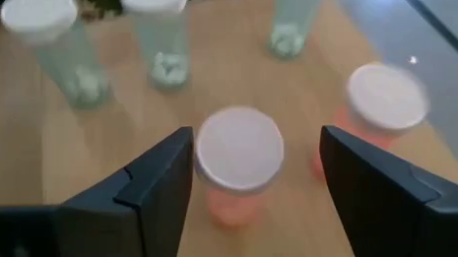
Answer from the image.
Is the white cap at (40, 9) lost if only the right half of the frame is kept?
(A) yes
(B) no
A
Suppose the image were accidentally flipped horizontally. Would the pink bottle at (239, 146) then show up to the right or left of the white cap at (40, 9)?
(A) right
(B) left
B
